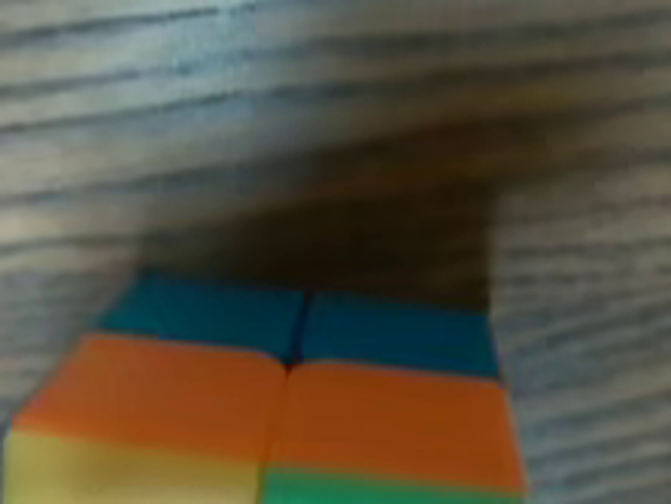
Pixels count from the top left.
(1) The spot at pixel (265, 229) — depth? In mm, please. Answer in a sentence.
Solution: The depth is 139 mm.
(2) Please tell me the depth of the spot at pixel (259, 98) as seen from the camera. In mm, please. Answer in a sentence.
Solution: It's about 133 mm away.
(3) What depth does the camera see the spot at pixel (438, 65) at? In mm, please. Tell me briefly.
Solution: Estimated at 131 mm.
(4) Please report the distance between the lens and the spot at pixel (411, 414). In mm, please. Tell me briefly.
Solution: 105 mm, roughly.
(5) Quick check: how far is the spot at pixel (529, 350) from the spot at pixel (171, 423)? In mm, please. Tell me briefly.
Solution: Estimated: 61 mm.
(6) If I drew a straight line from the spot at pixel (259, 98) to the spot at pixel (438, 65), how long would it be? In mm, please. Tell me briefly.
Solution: Just about 25 mm.
